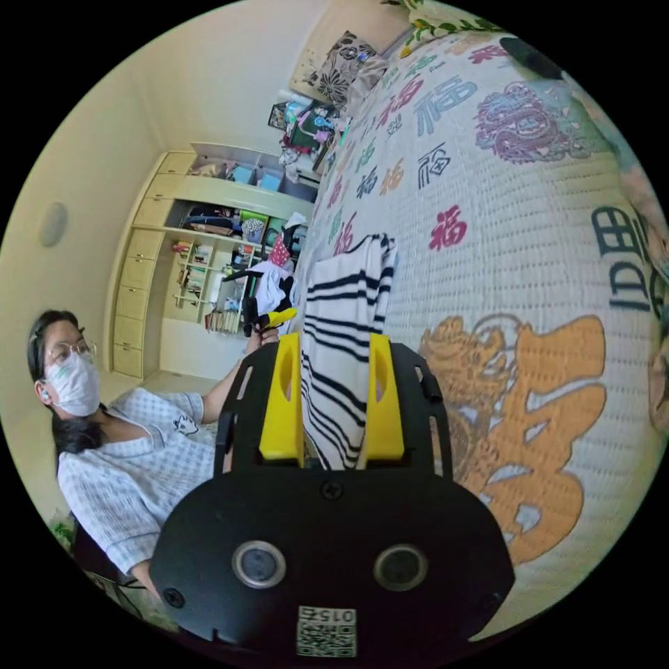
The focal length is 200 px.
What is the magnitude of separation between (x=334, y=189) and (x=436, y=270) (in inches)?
30.23

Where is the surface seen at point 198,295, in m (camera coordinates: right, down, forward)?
(-2.200, -0.731, 2.746)

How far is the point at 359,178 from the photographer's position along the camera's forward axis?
0.418 m

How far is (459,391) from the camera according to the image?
5.47 inches

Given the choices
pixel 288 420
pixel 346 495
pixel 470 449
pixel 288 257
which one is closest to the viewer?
pixel 346 495

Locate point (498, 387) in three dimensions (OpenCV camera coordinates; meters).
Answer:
(0.122, 0.034, 0.109)

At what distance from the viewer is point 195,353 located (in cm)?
294.7

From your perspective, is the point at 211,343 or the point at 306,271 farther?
the point at 211,343

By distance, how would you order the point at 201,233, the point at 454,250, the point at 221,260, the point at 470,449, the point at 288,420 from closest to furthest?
the point at 288,420
the point at 470,449
the point at 454,250
the point at 201,233
the point at 221,260

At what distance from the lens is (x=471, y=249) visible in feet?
0.464

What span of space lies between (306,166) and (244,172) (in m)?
1.360

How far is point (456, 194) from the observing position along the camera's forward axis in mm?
154

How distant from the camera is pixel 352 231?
0.409 metres

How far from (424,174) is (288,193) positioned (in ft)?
10.664

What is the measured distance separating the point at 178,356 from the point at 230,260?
192.5cm

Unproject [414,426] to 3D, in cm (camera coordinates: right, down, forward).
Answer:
(3.2, 3.3, 6.6)

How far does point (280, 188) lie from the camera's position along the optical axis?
248.7cm

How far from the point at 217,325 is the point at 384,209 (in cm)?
288.2

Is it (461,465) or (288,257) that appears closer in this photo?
(461,465)

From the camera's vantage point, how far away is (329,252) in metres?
0.544

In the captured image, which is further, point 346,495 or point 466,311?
point 466,311

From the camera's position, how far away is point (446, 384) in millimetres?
153

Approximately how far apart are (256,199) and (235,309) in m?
1.695
